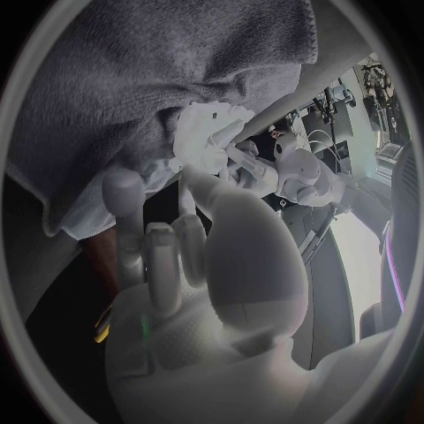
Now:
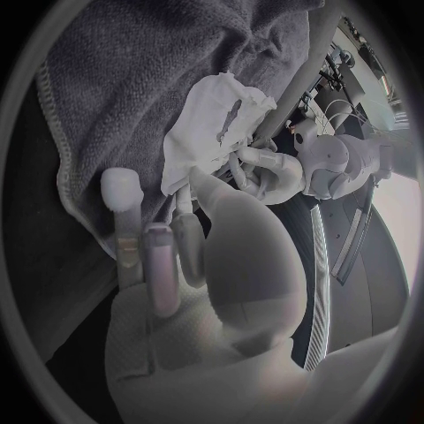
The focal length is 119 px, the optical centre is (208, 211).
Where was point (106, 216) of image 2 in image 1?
moved
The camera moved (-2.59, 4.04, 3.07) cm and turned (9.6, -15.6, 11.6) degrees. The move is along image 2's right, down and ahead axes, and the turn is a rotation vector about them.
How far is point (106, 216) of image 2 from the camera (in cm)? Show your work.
Same point in image 1: it moved, so can't triangulate
Depth ~ 7.3 cm
